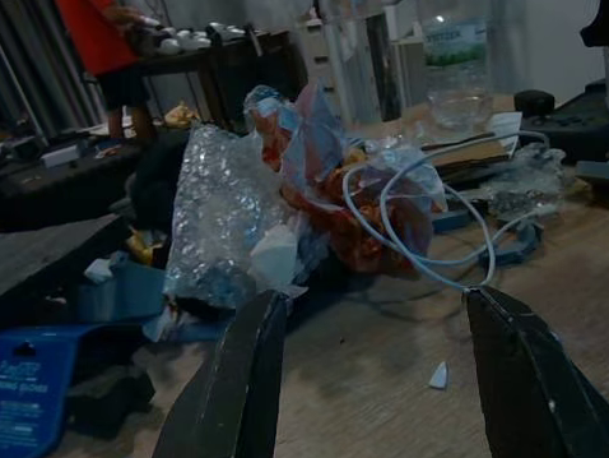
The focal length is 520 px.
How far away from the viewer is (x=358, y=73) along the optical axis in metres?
0.59

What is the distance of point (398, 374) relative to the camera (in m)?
0.29

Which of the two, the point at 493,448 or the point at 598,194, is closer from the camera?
the point at 493,448

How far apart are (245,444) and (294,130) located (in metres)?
0.31

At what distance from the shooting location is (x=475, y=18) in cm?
59.3

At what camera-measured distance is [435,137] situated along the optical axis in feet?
1.98

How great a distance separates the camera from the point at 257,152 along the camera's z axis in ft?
1.27

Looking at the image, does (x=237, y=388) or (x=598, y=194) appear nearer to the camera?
(x=237, y=388)

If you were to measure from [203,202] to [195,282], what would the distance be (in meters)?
0.07

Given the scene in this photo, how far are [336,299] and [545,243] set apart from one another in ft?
0.53

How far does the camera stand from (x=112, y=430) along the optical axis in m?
0.30

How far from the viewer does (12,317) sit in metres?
0.35

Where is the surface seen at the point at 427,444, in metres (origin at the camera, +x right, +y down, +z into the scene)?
(0.059, 0.104, 0.243)

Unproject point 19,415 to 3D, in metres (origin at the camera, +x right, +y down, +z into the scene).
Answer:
(-0.162, 0.107, 0.305)

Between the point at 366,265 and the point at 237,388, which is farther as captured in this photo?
the point at 366,265

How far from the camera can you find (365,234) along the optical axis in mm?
351

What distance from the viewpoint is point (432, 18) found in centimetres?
59.8

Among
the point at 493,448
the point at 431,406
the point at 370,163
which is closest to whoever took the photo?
the point at 493,448

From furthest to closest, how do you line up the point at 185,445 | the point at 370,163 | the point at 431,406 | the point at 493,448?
the point at 370,163 → the point at 431,406 → the point at 493,448 → the point at 185,445

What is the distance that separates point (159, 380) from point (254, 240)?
10.7cm

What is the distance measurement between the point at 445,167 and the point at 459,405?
22.2 centimetres

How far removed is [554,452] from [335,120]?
330 mm

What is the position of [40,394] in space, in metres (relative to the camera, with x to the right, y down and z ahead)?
(-0.151, 0.095, 0.305)
